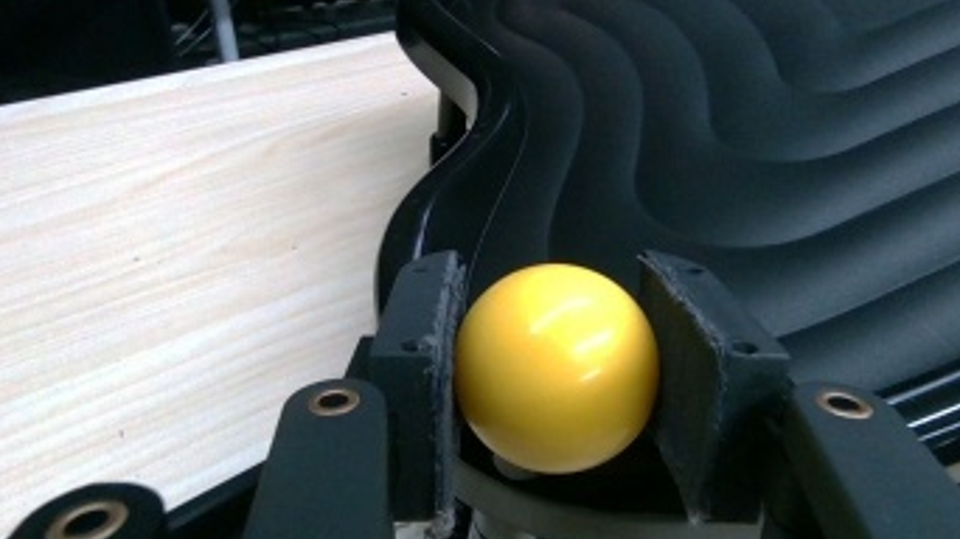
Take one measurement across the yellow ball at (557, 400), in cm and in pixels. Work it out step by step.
Actual span ≈ 3.0 cm
Endpoints: (557, 265), (557, 473)
Apparent span = 473 - 265 = 208 px
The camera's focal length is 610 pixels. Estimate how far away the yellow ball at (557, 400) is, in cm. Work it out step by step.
Distance = focal length × actual span / apparent span = 610 × 3.0 / 208 = 8.8 cm
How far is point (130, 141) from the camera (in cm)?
34.0
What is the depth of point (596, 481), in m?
0.10
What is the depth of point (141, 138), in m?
0.34
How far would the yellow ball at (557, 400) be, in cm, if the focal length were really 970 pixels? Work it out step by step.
Distance = focal length × actual span / apparent span = 970 × 3.0 / 208 = 14.0 cm
